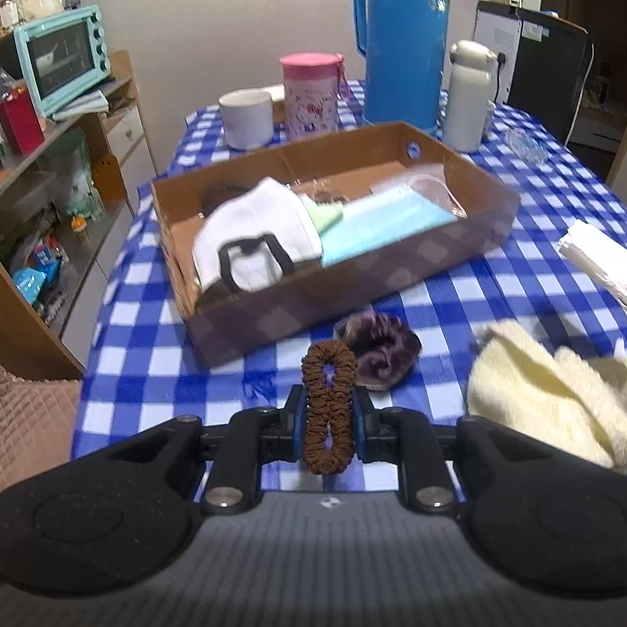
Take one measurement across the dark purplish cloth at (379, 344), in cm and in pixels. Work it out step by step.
Actual size ≈ 5.5 cm
Edge pixels: (364, 312), (398, 382)
Size in the image = √((398 − 364)² + (382 − 312)²) = 78 px
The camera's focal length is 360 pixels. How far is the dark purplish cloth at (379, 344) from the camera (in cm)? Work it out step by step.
Distance = focal length × actual size / size in the image = 360 × 5.5 / 78 = 25.4 cm
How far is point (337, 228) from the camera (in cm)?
33.3
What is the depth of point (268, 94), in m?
0.487
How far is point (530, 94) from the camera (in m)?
0.825
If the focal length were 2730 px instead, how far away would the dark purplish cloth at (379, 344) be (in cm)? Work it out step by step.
Distance = focal length × actual size / size in the image = 2730 × 5.5 / 78 = 192.5 cm
